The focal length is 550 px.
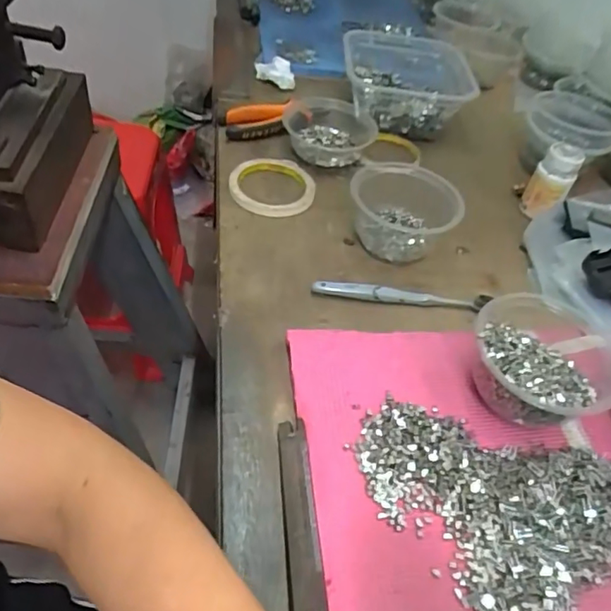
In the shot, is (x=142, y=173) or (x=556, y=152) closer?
(x=556, y=152)

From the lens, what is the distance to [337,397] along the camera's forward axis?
0.439 m

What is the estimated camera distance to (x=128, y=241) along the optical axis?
0.855m

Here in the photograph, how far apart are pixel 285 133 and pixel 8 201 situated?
0.321 metres

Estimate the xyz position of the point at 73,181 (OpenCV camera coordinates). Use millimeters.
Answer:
(-276, -148, 654)

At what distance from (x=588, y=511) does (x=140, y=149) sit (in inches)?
39.40

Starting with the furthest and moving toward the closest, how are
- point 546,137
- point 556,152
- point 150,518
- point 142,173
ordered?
point 142,173 > point 546,137 > point 556,152 > point 150,518

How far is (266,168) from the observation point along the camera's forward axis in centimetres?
65.1

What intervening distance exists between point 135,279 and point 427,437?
2.178 ft

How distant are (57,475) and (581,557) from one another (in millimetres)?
343

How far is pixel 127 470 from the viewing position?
32.2 cm

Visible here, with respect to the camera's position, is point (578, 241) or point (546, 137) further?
point (546, 137)

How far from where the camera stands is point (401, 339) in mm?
497

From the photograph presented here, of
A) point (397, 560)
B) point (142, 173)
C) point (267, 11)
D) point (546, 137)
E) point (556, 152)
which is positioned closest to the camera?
point (397, 560)

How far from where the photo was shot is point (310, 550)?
0.347 metres

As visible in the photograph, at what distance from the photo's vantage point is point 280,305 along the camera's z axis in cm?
51.5

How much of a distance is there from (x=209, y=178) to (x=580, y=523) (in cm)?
149.5

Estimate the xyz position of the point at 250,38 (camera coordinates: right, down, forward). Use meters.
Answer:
(-0.089, -0.431, 0.884)

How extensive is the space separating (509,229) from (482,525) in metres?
0.380

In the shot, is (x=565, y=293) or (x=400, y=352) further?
(x=565, y=293)

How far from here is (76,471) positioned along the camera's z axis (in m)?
0.302

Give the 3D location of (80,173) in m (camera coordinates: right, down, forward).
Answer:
(-0.268, -0.157, 0.653)

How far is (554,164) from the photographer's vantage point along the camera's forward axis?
0.614 meters
